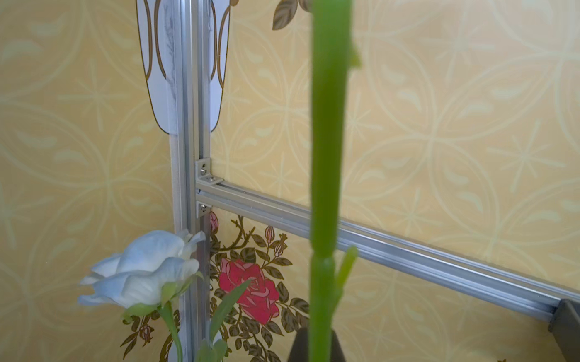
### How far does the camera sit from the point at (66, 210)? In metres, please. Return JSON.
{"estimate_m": 0.318}

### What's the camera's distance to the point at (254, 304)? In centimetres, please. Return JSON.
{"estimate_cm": 49.5}

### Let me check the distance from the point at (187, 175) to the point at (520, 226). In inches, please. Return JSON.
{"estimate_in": 17.4}

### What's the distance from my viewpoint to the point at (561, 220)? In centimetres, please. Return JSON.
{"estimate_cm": 27.2}

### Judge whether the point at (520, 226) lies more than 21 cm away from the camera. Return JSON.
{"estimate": true}

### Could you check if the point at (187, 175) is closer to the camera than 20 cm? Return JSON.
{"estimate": false}

